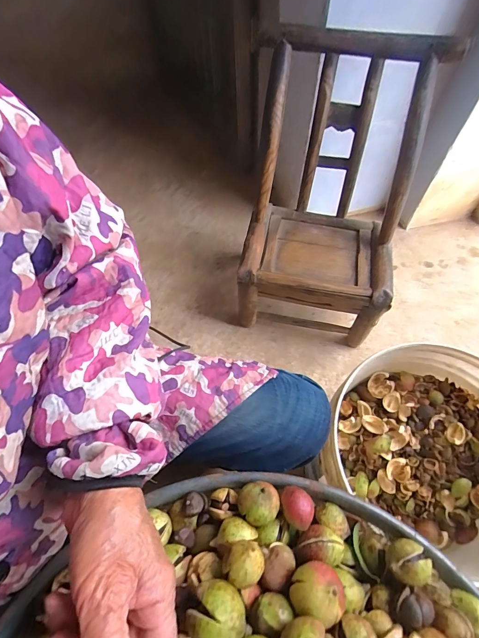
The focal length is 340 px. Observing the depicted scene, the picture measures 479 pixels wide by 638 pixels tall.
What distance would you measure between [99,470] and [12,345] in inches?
3.61

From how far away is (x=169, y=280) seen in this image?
1.048 metres

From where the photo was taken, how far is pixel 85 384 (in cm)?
24.5

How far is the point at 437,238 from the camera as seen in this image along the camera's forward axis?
109.8 cm

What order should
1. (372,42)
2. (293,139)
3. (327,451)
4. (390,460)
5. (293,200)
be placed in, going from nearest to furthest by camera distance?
1. (327,451)
2. (390,460)
3. (372,42)
4. (293,139)
5. (293,200)

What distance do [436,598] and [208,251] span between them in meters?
0.958

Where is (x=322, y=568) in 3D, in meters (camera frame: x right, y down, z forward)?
(0.069, 0.208, 0.275)

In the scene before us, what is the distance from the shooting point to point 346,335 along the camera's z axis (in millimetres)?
905

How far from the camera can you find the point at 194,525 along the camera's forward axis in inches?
13.13

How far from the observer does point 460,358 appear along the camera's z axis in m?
0.516

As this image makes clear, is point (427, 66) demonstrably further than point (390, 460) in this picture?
Yes

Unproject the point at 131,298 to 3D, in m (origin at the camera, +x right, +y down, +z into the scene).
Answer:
(-0.090, -0.017, 0.284)

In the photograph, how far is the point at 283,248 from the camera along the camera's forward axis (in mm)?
825

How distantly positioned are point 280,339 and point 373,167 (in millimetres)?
600

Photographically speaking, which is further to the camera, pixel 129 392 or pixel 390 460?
pixel 390 460

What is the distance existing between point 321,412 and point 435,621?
0.207 meters

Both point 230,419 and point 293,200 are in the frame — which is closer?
point 230,419

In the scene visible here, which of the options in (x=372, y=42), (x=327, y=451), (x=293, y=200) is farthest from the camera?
(x=293, y=200)

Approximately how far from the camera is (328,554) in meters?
0.292

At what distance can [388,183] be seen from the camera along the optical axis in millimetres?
1044

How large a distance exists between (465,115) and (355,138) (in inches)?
13.06

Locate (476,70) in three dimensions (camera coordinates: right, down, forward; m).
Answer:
(0.519, -0.543, 0.743)

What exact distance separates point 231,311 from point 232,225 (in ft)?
0.994
